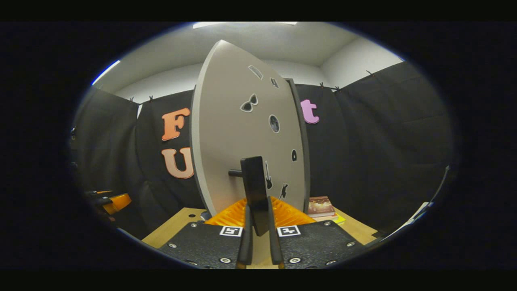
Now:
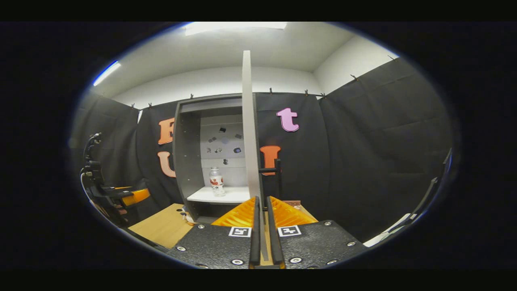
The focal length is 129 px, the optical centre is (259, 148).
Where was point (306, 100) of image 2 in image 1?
[323, 92]
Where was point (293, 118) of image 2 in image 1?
[313, 109]
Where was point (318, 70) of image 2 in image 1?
[325, 65]
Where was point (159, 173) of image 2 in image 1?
[164, 174]
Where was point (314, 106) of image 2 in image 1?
[331, 99]
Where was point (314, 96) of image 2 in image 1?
[329, 89]
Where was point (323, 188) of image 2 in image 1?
[345, 182]
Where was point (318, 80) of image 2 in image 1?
[326, 74]
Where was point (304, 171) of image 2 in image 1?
[327, 165]
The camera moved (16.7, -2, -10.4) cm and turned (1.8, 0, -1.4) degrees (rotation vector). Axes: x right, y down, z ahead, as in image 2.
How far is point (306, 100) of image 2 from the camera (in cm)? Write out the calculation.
Match in image 1: (323, 92)
Lens distortion: too large to triangulate
Estimated depth ≈ 115.1 cm
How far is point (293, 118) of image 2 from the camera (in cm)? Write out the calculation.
Match in image 1: (313, 109)
Lens distortion: too large to triangulate
Estimated depth ≈ 111.9 cm
